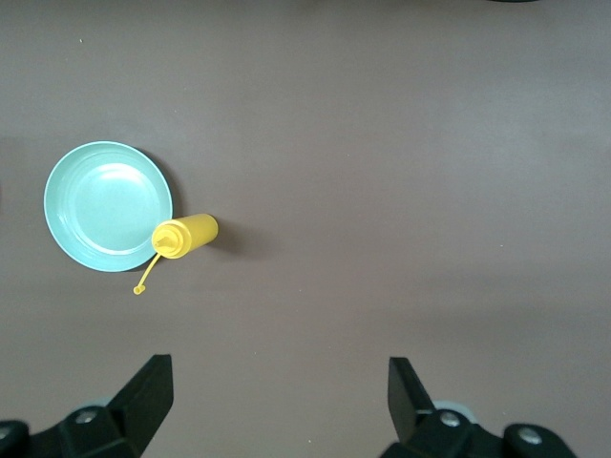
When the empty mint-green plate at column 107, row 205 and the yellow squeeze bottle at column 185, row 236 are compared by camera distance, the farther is the empty mint-green plate.
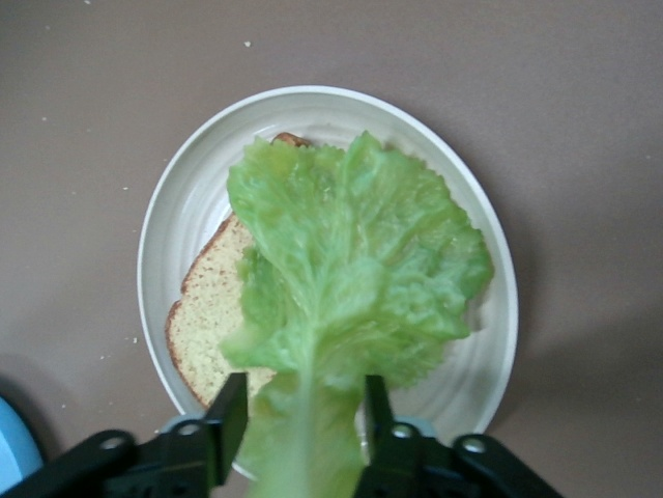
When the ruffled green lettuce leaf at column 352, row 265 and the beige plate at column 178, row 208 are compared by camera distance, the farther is the beige plate.
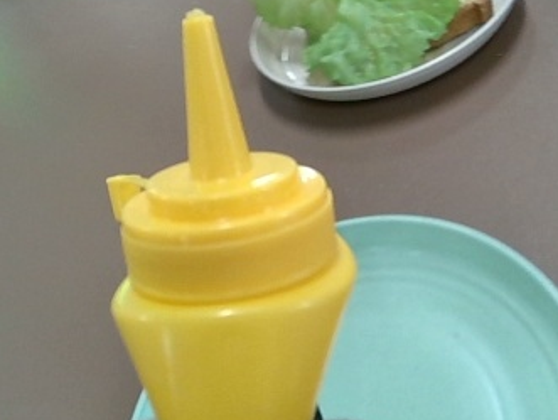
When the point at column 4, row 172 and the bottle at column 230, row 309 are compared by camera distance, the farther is the point at column 4, row 172.
